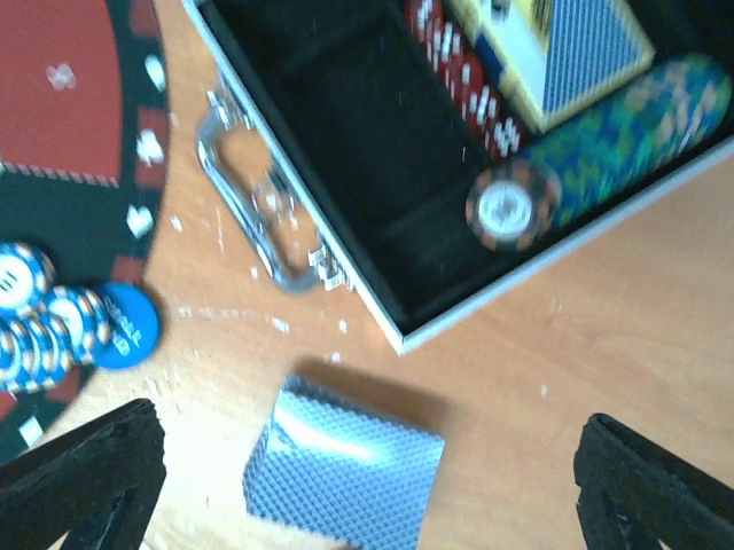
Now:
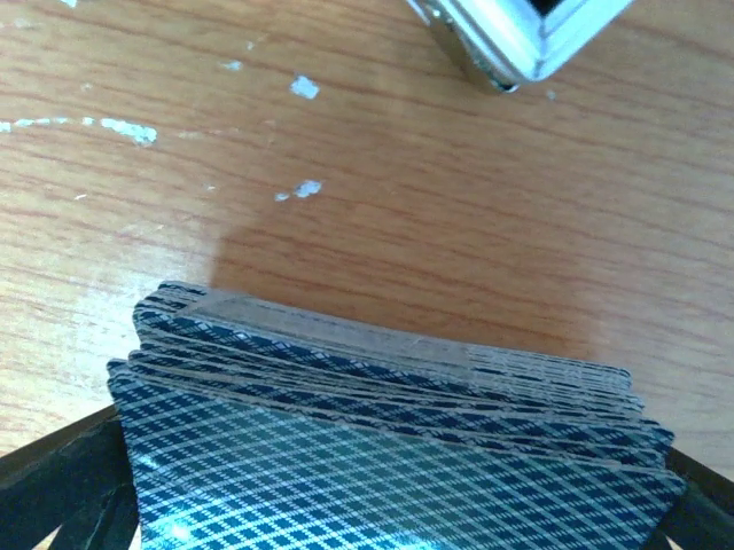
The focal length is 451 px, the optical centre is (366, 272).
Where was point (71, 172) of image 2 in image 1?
[253, 332]
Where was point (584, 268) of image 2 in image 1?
[423, 401]
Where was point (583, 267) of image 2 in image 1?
[423, 401]
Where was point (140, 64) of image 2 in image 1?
[290, 305]
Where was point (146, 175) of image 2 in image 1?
[280, 339]
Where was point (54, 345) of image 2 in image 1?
[218, 394]
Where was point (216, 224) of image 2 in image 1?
[299, 360]
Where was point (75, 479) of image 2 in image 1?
on the gripper
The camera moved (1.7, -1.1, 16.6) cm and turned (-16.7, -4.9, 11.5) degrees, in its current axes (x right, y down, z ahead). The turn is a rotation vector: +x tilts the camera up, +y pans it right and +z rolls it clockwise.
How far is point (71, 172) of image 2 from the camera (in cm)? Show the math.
In image 1: (253, 332)
Lens distortion: small
Without the rotation = (253, 332) rotated by (16.7, 4.9, -11.5) degrees = (294, 218)
Shift in x = 294 − 71 = 223 px
Pixels from centre = 294 − 366 = -72 px
Depth = (focal length × move right − pixels from centre × move ahead) ÷ shift = (451 × 1.7 − (-72) × 16.6) ÷ 223 = (766.7 − (-1195.2)) ÷ 223 = 1961.9 ÷ 223 = 8.8 cm
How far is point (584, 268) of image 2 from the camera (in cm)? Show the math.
In image 1: (423, 401)
Lens distortion: small
Without the rotation = (423, 401) rotated by (16.7, 4.9, -11.5) degrees = (471, 251)
Shift in x = 471 − 584 = -113 px
Pixels from centre = 471 − 366 = 105 px
Depth = (focal length × move right − pixels from centre × move ahead) ÷ shift = (451 × 1.7 − 105 × 16.6) ÷ (-113) = (766.7 − 1743) ÷ (-113) = -976.3 ÷ (-113) = 8.6 cm
